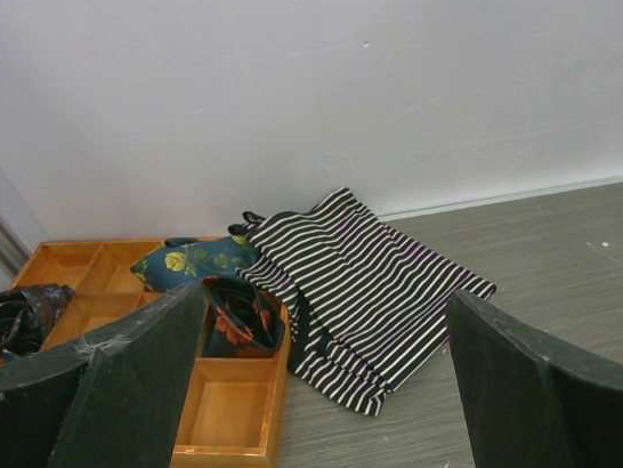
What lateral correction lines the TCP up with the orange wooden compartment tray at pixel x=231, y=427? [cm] It comes to 9.5 centimetres left.
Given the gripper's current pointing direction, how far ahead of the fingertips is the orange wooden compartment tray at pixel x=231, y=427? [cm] The orange wooden compartment tray at pixel x=231, y=427: 5.5 centimetres.
